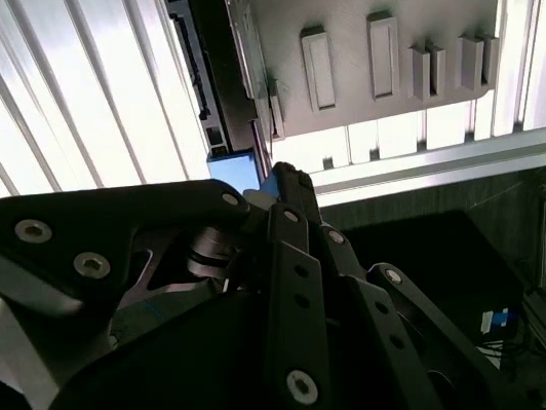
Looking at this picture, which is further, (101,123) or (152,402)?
(101,123)

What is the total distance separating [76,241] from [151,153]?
28.1cm

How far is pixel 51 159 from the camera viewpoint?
342 mm

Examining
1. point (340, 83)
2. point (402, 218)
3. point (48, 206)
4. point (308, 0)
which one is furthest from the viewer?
point (402, 218)

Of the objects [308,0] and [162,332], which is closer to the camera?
[162,332]

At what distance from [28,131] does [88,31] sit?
0.101 m

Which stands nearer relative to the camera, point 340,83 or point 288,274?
point 288,274

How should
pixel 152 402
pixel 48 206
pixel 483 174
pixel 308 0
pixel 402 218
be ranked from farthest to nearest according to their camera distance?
pixel 402 218 > pixel 483 174 > pixel 308 0 > pixel 48 206 > pixel 152 402

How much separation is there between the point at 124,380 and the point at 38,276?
0.076 ft

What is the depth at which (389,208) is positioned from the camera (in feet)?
4.344

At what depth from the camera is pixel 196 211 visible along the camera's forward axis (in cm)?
10.2

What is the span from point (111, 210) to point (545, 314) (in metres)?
1.508

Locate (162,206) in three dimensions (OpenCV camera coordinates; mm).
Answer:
(-27, 0, 97)

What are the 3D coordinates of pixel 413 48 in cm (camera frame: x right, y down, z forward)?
(10.1, -11.2, 29.7)

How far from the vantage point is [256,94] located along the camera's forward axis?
0.575ft

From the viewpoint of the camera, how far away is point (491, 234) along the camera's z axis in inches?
54.45

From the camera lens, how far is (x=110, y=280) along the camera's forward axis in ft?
0.235

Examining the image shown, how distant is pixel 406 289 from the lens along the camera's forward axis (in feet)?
0.381

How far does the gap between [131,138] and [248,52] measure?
0.187 meters

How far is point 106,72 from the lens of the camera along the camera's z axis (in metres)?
0.307

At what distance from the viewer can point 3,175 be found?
0.347m

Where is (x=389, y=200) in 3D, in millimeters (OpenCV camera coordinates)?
(372, -12, 1311)

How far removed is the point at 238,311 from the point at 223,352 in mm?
12
